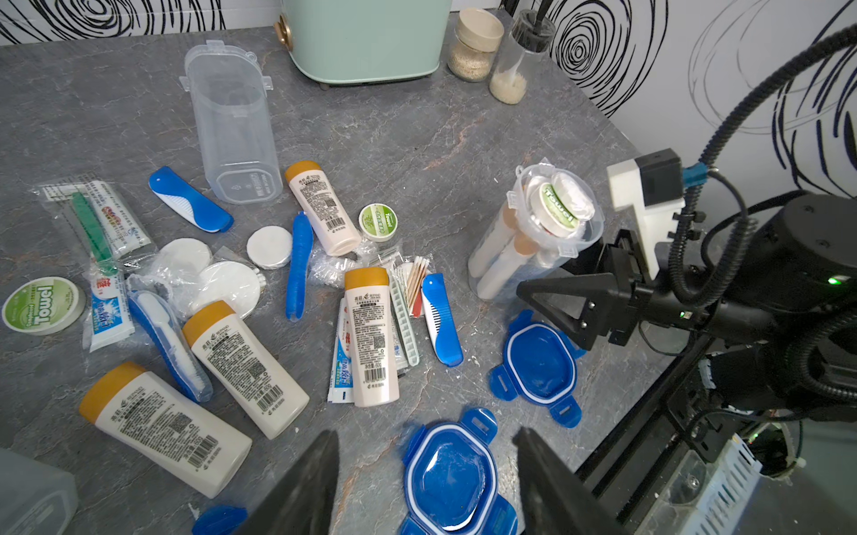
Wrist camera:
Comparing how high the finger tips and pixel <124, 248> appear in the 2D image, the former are lower.
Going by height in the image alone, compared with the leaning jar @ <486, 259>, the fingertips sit lower.
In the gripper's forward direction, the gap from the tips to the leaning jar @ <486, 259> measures 22.4 centimetres.
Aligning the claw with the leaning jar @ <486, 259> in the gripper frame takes 6.4 centimetres to the right and 4.4 centimetres down.
